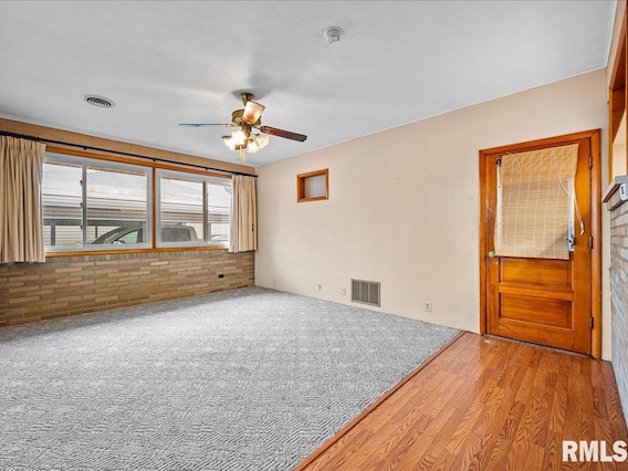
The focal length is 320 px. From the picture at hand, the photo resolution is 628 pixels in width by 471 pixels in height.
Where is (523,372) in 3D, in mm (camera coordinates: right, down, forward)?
(1668, 1093, 2647)

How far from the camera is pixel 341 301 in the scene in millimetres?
4972

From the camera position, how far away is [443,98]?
3.42 meters

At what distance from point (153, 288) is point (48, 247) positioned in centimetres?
148

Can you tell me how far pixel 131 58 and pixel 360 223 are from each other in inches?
130

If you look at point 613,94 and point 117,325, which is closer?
point 613,94

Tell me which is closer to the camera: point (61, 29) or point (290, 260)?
point (61, 29)

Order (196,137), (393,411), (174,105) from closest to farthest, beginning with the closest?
(393,411), (174,105), (196,137)

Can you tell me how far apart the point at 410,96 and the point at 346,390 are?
2.86m

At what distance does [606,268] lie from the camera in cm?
283

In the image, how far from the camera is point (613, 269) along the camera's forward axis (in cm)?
260

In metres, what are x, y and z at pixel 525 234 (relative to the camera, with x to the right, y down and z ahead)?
(2.07, -0.01, 3.26)

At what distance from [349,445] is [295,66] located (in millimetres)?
2760

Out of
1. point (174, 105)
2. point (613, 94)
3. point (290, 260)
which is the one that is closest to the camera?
point (613, 94)

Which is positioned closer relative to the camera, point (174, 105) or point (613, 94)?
point (613, 94)

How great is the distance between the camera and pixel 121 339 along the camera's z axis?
3.23 m

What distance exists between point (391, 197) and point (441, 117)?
110 centimetres

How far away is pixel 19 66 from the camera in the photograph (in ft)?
8.49

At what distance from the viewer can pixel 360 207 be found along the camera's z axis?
15.3ft

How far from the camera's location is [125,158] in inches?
184

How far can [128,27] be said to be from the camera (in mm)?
2137

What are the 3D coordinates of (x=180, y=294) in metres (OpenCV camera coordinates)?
(-2.26, 1.00, 5.30)

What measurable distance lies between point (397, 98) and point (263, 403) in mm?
3108
